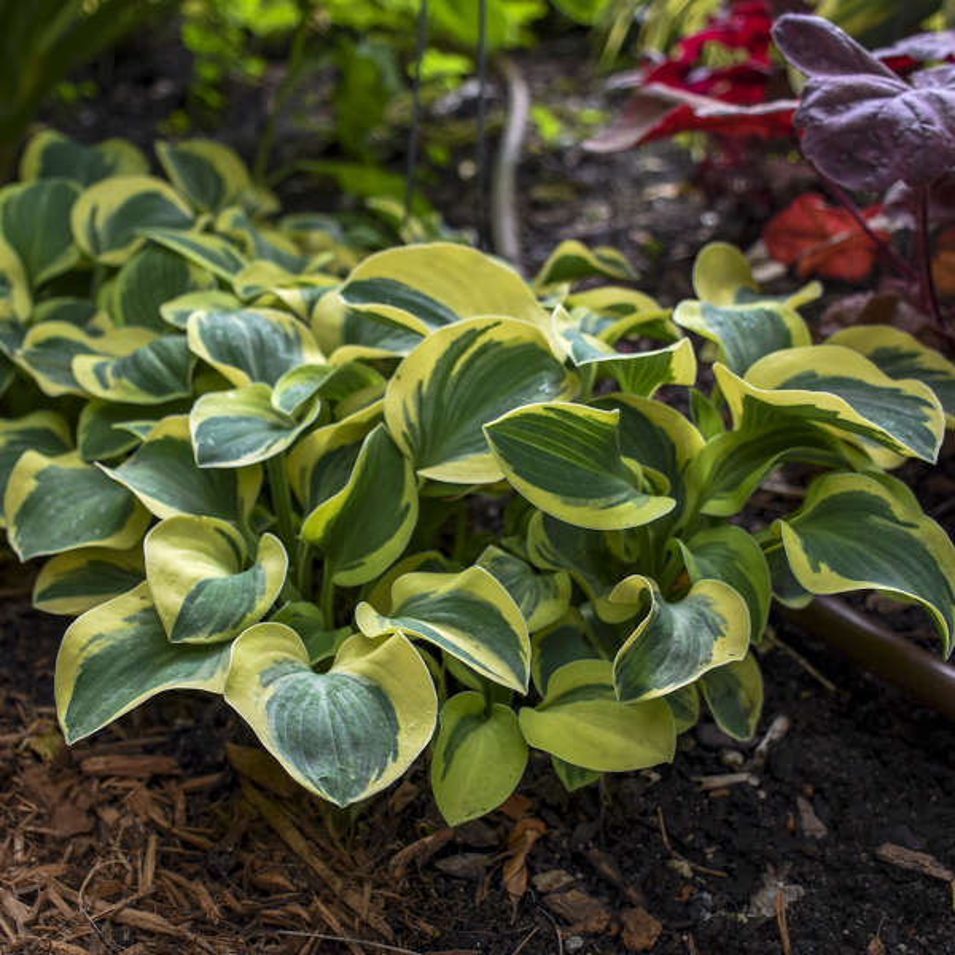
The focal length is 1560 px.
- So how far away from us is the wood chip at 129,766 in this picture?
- From the viewpoint of this photo, the wood chip at 129,766 is 0.61 meters away.
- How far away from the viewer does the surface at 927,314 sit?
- Relative to the camera, the surface at 927,314 sits at a depth of 0.66 meters.
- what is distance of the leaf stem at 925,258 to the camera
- From where the picture was taken, the leaf stem at 925,258 is about 0.64 meters away.
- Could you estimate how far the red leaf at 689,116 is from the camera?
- The image puts the red leaf at 689,116 at a depth of 0.70 meters.
